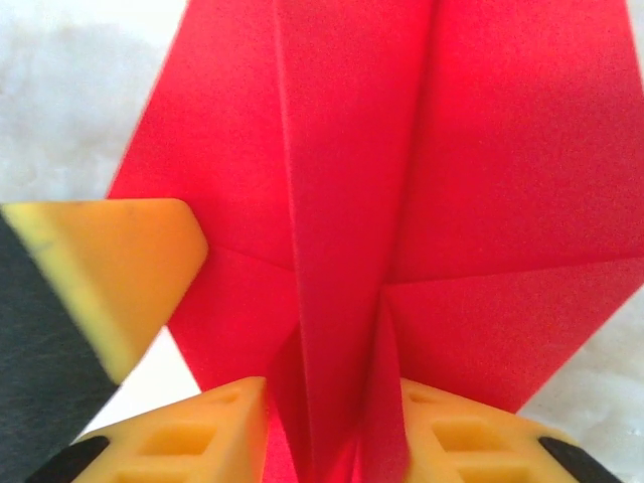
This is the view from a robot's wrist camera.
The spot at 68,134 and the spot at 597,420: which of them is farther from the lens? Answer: the spot at 68,134
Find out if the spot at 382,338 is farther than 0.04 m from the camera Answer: yes
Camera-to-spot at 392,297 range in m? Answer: 0.097 m
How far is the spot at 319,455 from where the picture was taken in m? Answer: 0.096 m
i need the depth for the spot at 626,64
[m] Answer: 0.078 m
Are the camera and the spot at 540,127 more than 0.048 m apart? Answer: yes
